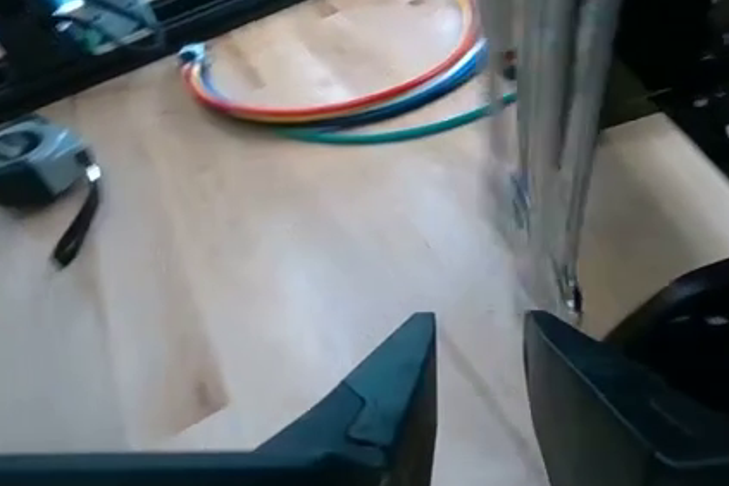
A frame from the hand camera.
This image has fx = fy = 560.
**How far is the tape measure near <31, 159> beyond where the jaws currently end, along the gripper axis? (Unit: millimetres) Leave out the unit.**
226

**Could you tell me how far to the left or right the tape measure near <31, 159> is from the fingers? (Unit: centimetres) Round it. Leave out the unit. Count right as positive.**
-25

